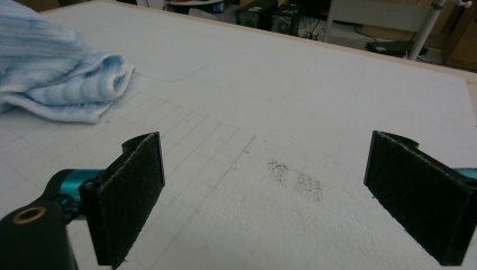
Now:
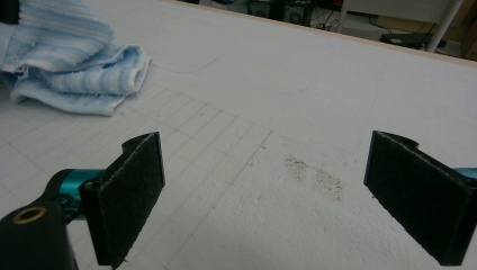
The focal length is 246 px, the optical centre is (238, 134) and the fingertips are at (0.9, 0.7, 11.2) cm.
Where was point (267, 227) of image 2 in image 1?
[248, 228]
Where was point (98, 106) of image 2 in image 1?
[82, 114]
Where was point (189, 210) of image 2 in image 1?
[173, 214]
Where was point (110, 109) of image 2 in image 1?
[95, 117]
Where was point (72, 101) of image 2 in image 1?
[57, 111]
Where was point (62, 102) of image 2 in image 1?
[47, 111]
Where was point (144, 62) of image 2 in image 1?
[126, 70]
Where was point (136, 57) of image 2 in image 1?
[119, 66]
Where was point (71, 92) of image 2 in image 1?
[54, 104]
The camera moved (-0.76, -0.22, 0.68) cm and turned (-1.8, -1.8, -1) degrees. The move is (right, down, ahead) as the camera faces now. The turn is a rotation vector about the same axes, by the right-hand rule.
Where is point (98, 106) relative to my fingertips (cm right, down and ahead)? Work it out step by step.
Match in image 1: (82, 114)
Lens distortion: small
Corrected for the turn = (82, 114) rotated by (1.8, 1.8, 1) degrees = (93, 104)
Parallax in x = 93 − 98 = -5 px, too small to triangulate
Depth by eye ≈ 25.1 cm
Right of the camera = (x − centre x) × depth / focal length = (98 − 238) × 25.1 / 246 = -14.3 cm
Down from the camera = (y − centre y) × depth / focal length = (106 − 134) × 25.1 / 246 = -2.9 cm
Offset = (right, down, depth) − fingertips = (-14.3, -2.9, 25.1) − (0.9, 0.7, 11.2) = (-15.2, -3.6, 13.9) cm
If I closed now, would that point be between the fingertips? no
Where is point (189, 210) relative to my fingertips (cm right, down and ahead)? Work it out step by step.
Match in image 1: (173, 214)
Lens distortion: small
Corrected for the turn = (173, 214) rotated by (1.8, 1.8, 1) degrees = (180, 204)
Parallax in x = 180 − 189 = -9 px, too small to triangulate
Depth by eye ≈ 17.2 cm
Right of the camera = (x − centre x) × depth / focal length = (189 − 238) × 17.2 / 246 = -3.4 cm
Down from the camera = (y − centre y) × depth / focal length = (210 − 134) × 17.2 / 246 = 5.3 cm
Offset = (right, down, depth) − fingertips = (-3.4, 5.3, 17.2) − (0.9, 0.7, 11.2) = (-4.3, 4.6, 6.0) cm
If I closed now, would that point be between the fingertips? no
